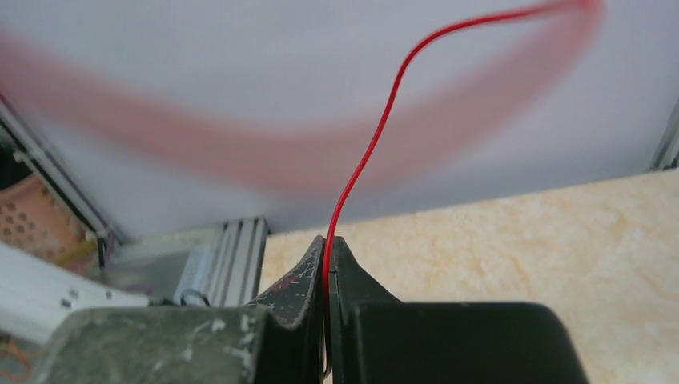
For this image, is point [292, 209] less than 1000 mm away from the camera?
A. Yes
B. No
A.
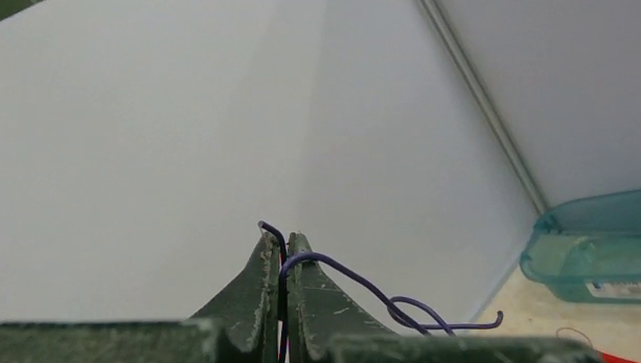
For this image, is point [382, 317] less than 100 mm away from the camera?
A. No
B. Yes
B.
